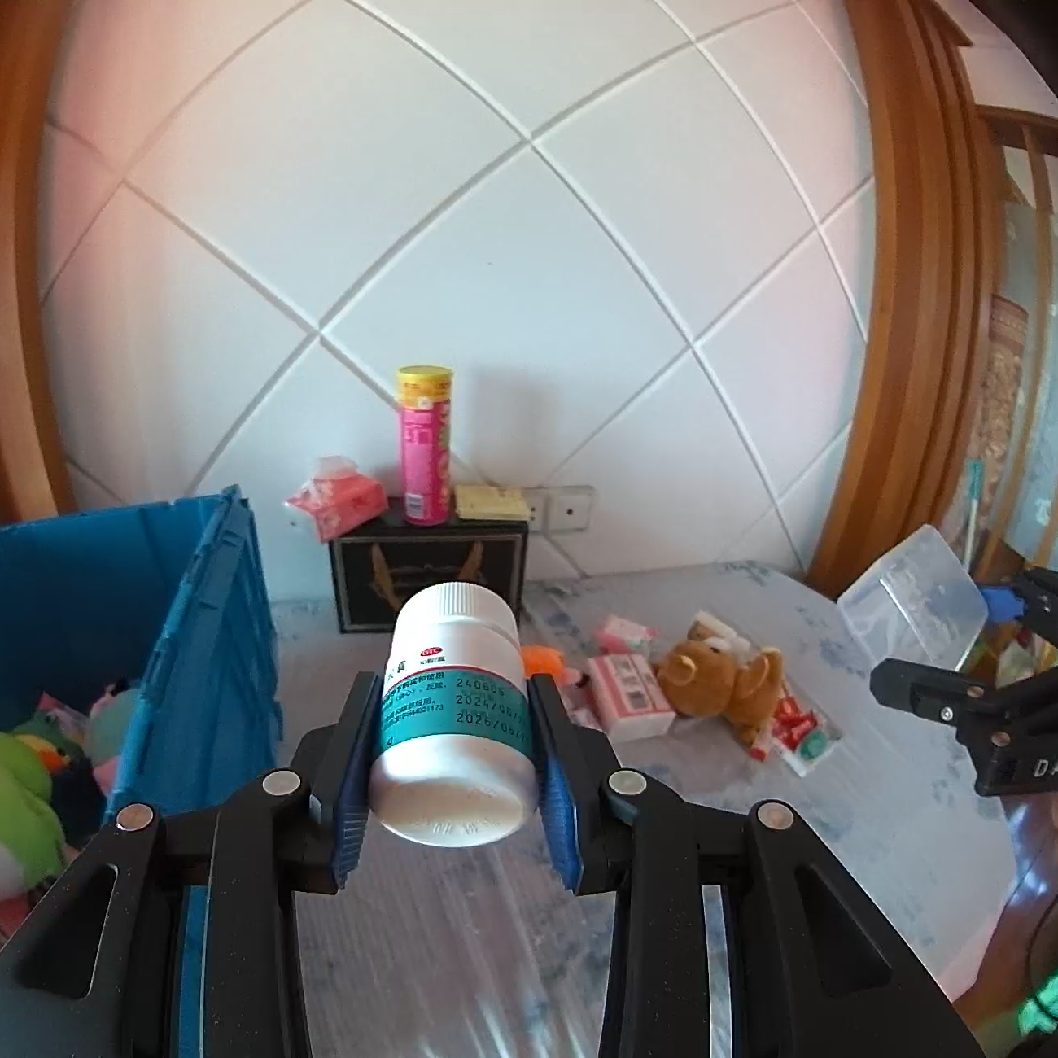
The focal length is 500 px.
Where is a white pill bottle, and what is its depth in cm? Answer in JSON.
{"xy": [454, 780], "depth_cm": 8.2}
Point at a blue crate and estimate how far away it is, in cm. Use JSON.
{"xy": [74, 604], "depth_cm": 49.1}
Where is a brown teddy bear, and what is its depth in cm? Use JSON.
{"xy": [702, 677], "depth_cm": 55.4}
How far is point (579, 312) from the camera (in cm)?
68.6
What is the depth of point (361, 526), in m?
0.686
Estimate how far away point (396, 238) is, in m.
0.593
